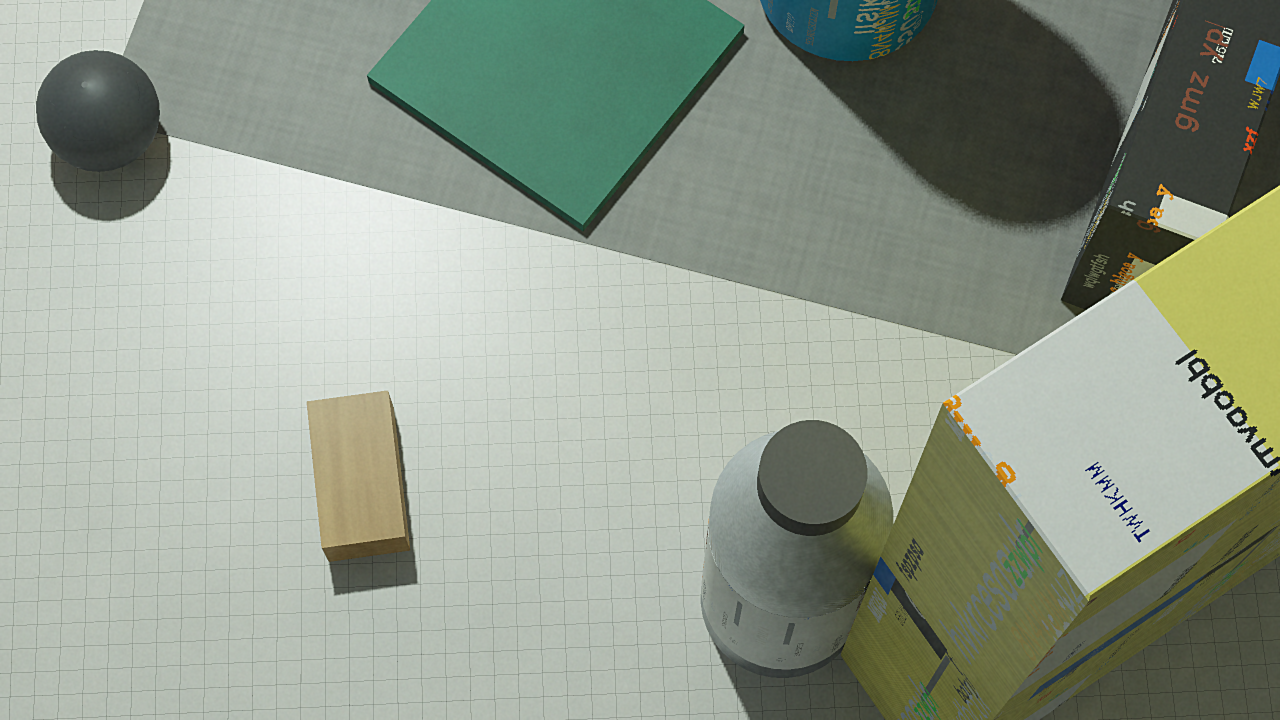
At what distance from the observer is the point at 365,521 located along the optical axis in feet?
2.553

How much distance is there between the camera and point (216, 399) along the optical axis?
0.812m

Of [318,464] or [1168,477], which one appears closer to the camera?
[1168,477]

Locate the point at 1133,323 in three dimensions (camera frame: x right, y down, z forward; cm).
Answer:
(11.1, -0.8, 52.6)

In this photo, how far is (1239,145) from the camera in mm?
749

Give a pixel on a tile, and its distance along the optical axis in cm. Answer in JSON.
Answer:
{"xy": [556, 85], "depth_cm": 84.4}

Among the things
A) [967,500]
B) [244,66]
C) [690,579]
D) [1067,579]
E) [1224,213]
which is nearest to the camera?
[1067,579]

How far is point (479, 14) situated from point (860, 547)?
285mm

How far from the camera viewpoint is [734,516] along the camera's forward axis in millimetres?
673

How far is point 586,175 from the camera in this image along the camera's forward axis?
2.731 feet

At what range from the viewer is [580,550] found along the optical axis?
0.795 meters

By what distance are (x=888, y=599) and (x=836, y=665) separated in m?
0.113

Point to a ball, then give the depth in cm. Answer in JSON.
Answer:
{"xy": [97, 110], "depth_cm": 80.3}

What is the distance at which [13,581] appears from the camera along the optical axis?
2.595 ft

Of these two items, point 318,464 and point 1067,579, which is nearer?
point 1067,579

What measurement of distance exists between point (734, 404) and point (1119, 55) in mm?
196

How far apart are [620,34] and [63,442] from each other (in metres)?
0.247

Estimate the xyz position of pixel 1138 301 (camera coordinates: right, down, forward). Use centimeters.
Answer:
(11.3, -1.3, 52.8)

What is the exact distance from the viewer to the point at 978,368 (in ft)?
2.678
